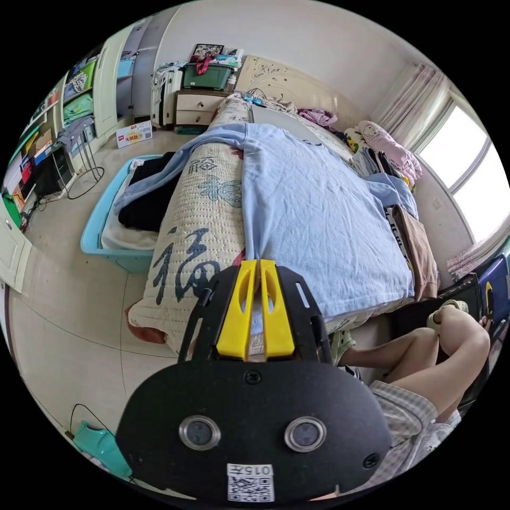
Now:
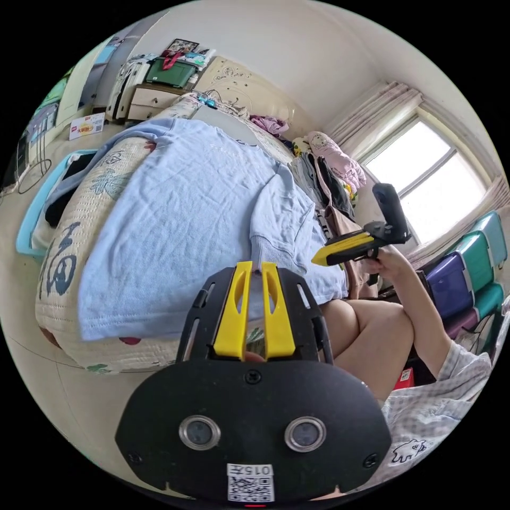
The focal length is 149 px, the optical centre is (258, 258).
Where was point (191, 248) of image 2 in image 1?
[315, 252]
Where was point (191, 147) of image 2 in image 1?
[275, 154]
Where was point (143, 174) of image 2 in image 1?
[253, 183]
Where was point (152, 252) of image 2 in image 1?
[290, 257]
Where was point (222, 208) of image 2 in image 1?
[324, 215]
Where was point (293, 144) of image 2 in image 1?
[345, 135]
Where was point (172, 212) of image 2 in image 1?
[293, 221]
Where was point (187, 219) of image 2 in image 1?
[305, 227]
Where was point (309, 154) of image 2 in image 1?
[369, 149]
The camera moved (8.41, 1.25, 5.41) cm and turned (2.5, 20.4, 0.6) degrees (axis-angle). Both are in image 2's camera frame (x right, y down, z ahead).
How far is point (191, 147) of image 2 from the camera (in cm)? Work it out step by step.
In image 1: (275, 154)
Lens distortion: too large to triangulate
Depth by eye ≈ 28.0 cm
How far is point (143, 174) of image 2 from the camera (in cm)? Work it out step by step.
In image 1: (253, 183)
Lens distortion: too large to triangulate
Depth by eye ≈ 16.5 cm
